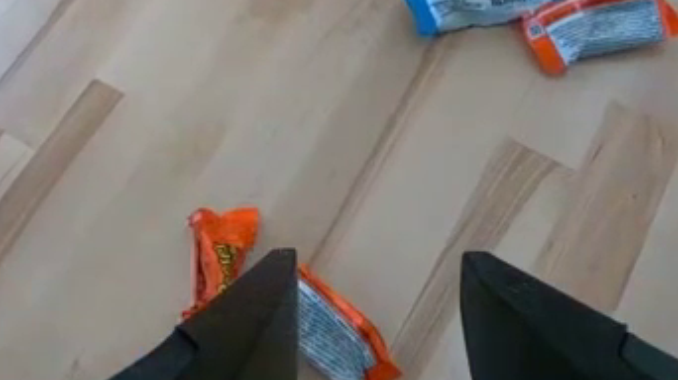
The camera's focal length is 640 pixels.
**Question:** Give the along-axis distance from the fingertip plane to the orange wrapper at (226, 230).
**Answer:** About 19.1 cm.

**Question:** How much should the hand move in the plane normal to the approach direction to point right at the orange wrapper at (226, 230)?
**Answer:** 5.8 cm to the left; 8.3 cm down.

